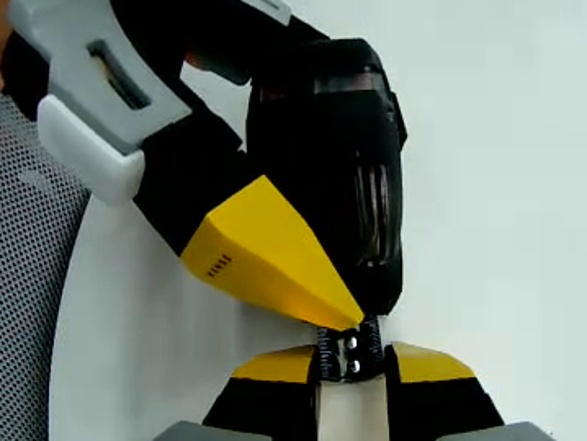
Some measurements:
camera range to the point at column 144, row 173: 0.075 metres.
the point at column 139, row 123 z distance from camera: 0.072 metres.
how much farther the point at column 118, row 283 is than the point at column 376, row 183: 0.077 metres.
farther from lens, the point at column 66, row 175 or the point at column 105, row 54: The point at column 66, row 175.
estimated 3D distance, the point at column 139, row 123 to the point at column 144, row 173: 0.012 metres.
